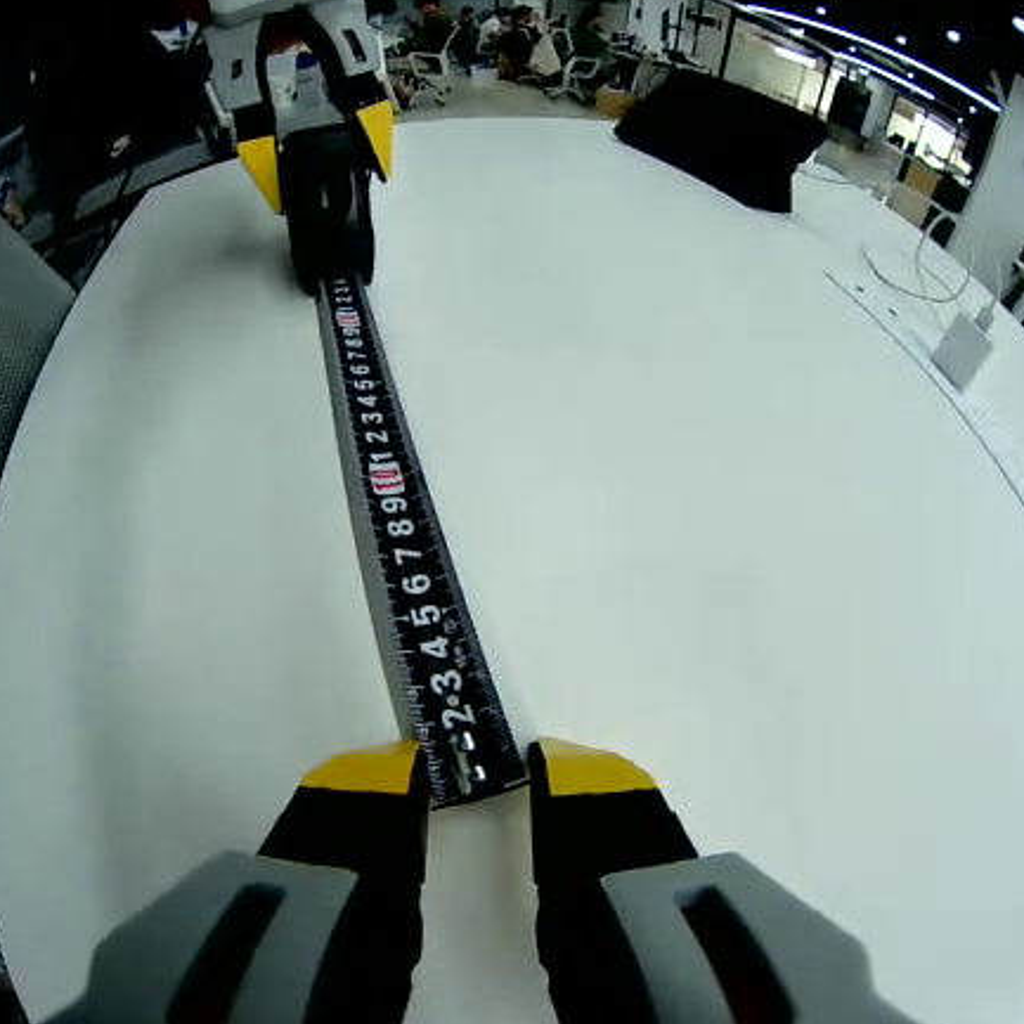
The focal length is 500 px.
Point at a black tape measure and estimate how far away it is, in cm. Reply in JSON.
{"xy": [431, 649], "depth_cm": 13.5}
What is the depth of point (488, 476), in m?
0.178
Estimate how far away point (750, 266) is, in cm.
28.9
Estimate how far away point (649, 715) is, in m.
0.131
